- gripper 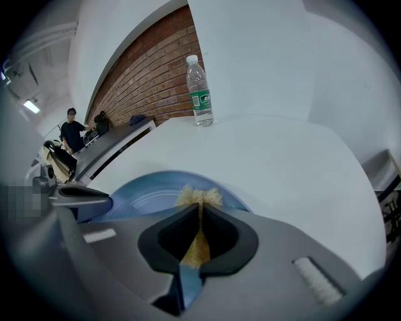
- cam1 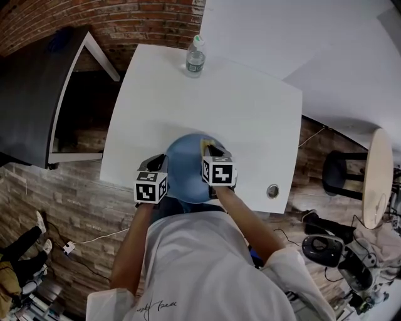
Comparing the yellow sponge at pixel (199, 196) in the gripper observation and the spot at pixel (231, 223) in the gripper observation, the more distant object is the yellow sponge at pixel (199, 196) in the gripper observation.
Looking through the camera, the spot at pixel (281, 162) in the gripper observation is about 14.8 cm away.
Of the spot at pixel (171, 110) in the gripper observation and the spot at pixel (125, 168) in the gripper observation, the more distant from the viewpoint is the spot at pixel (171, 110) in the gripper observation.
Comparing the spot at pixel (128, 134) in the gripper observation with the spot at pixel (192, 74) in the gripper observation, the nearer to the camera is the spot at pixel (192, 74) in the gripper observation.
